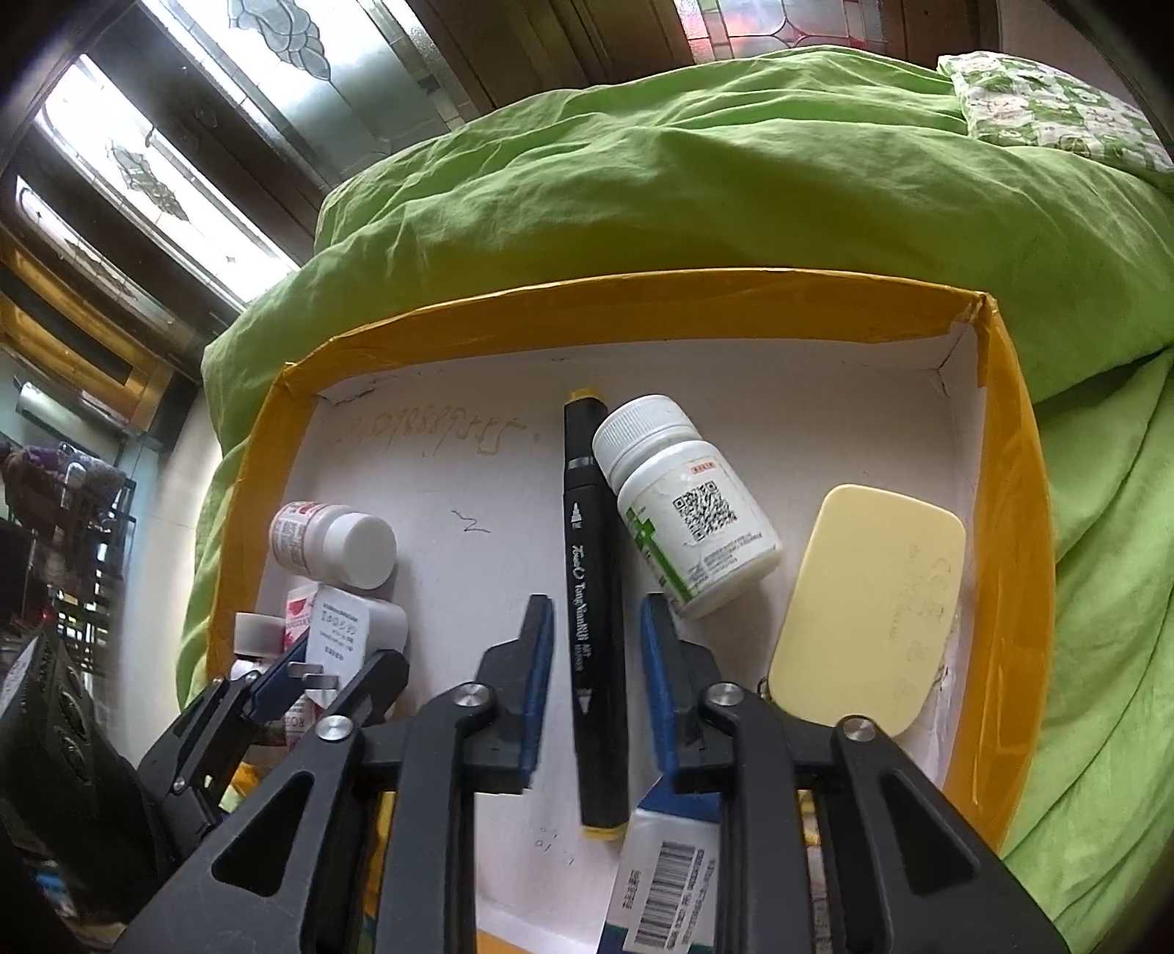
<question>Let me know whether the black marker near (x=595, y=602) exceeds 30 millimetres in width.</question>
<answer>no</answer>
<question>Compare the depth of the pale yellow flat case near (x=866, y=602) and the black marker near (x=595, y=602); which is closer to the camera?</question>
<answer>the pale yellow flat case</answer>
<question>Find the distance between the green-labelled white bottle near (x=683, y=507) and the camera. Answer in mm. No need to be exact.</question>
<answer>110 millimetres</answer>
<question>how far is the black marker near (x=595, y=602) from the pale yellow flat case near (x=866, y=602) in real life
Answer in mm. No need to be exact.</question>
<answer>74 millimetres</answer>
